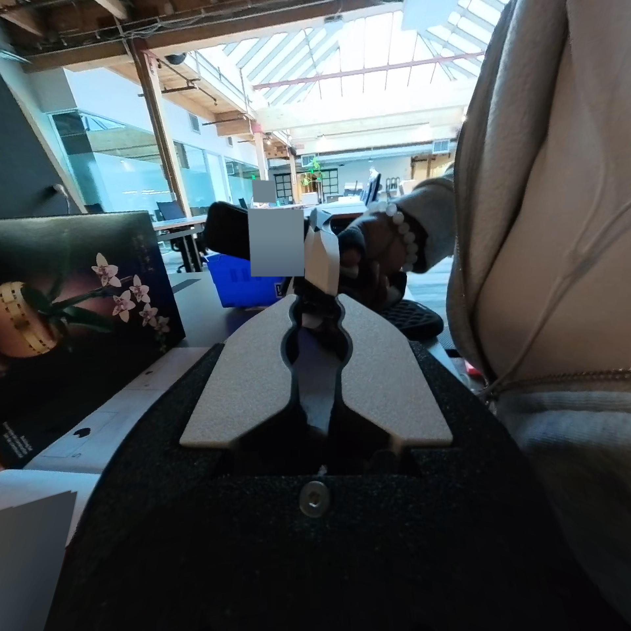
the surface at 119,156/the surface at 18,472 closer to camera - The surface at 18,472
more distant: the surface at 225,271 or the surface at 408,362 - The surface at 225,271
distant one of the surface at 76,27, the surface at 15,204 - The surface at 76,27
distance between the surface at 408,362 and the surface at 76,27 - 560.9 centimetres
